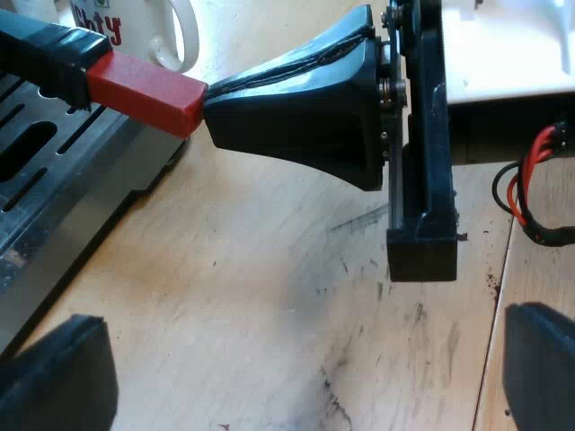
i need the depth for the scuffed wooden table located at (269,296)
Round it. Answer in a sentence.

It's roughly 13 inches from the lens.

How far off is the drip tray located at (54,171) from whoever took this picture? Round it. Tell me briefly.

Depth: 13 inches.

What's the depth of the white mug located at (135,27) in this frame? Round it. Tell me briefly.

Looks like 17 inches.

